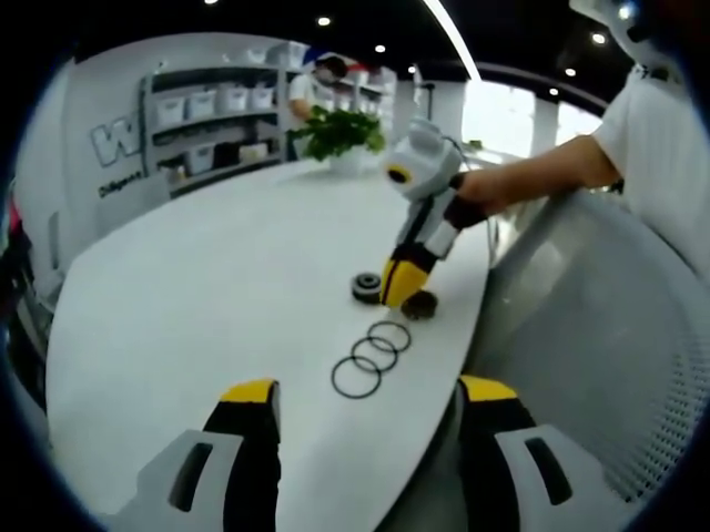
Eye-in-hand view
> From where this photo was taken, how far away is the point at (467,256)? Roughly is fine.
38 cm
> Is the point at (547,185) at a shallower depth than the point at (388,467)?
No
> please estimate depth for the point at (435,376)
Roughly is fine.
20 cm
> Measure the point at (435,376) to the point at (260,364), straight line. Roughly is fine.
17 cm
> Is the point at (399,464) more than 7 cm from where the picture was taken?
Yes
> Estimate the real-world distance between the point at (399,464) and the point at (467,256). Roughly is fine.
34 cm
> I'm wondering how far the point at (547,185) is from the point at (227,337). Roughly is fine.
43 cm
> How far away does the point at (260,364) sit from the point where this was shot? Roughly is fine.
20 cm
